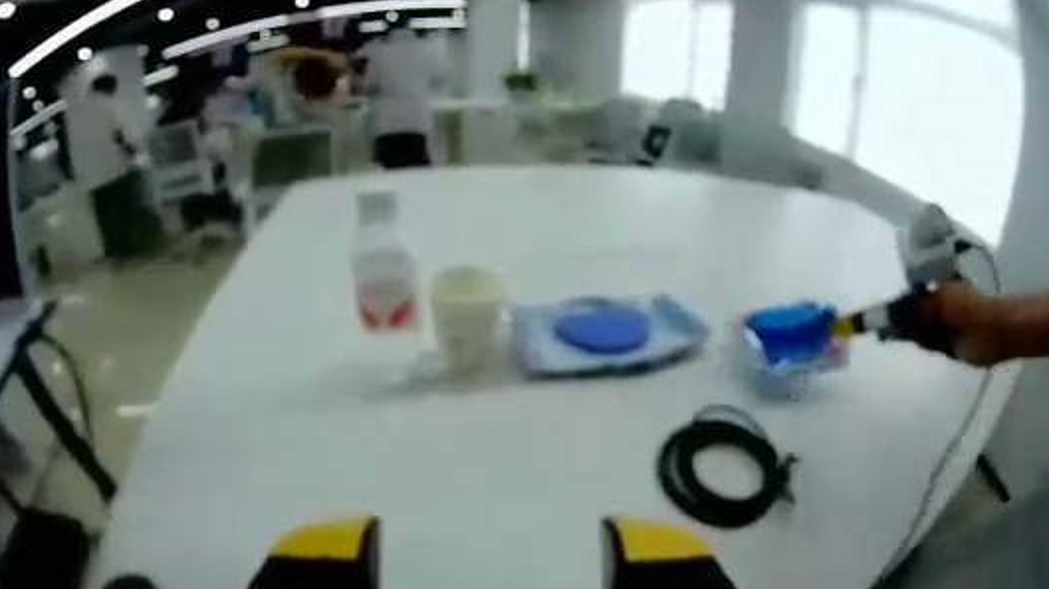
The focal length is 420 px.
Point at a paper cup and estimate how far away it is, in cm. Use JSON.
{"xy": [466, 296], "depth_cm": 36.0}
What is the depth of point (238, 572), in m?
0.219
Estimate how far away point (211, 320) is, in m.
0.460
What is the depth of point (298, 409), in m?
0.346
